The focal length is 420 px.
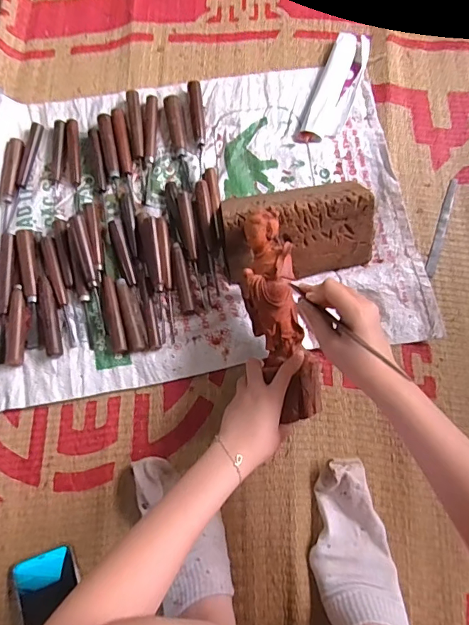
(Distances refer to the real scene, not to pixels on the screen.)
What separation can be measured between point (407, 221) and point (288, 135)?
0.750 feet

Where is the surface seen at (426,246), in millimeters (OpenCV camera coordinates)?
(285, -97, 628)

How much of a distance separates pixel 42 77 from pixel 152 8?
0.23m

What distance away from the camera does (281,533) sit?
542mm

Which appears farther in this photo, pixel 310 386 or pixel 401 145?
pixel 401 145

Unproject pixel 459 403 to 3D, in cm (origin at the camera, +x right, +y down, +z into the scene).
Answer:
(30.7, 12.4, 57.7)

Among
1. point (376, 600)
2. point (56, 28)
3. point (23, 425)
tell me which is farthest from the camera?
point (56, 28)

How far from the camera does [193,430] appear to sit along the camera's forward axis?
58.0cm

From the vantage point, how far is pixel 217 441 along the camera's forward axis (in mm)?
451

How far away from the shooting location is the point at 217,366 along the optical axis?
0.60 meters

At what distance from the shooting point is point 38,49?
73.1 centimetres

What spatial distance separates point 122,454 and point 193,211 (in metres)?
0.35

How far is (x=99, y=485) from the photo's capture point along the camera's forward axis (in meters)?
0.56

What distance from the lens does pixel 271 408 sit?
1.586 ft

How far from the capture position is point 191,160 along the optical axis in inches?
26.20

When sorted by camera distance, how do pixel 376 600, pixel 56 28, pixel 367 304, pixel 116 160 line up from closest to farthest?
pixel 367 304 < pixel 376 600 < pixel 116 160 < pixel 56 28

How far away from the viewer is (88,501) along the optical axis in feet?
1.84

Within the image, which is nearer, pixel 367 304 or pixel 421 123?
pixel 367 304

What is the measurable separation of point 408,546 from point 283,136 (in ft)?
2.00

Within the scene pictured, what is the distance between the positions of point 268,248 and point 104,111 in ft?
1.28

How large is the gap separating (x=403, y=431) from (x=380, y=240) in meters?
0.33

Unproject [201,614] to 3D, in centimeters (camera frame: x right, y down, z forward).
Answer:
(-3.6, 33.3, 46.7)

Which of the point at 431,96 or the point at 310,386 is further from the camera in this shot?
the point at 431,96
